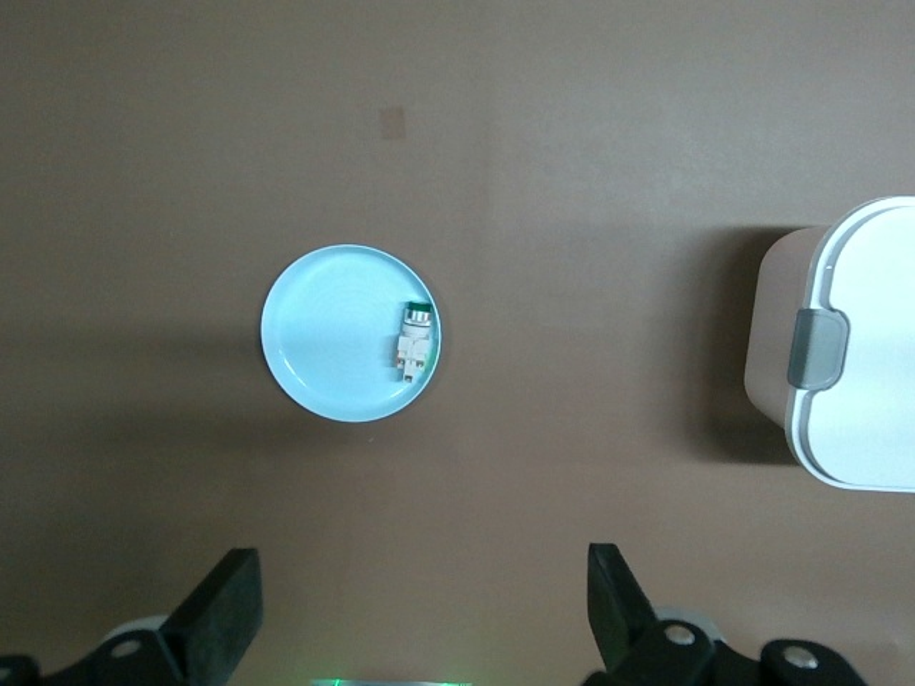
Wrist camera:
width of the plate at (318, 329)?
The plate at (318, 329): about 7.3 inches.
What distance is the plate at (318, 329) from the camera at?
Looks like 22.8 inches.
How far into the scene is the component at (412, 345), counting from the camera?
21.7 inches from the camera.
